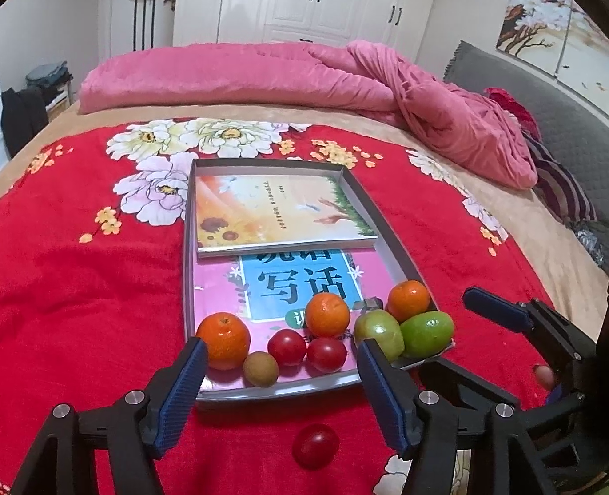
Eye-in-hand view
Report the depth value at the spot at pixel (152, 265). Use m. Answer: 0.232
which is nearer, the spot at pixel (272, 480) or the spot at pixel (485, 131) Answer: spot at pixel (272, 480)
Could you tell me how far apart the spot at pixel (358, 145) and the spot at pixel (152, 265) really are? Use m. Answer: 0.428
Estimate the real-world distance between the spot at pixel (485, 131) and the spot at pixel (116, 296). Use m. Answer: 0.845
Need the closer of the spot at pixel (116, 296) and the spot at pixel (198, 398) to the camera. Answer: spot at pixel (198, 398)
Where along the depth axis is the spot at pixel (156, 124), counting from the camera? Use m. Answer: 0.417
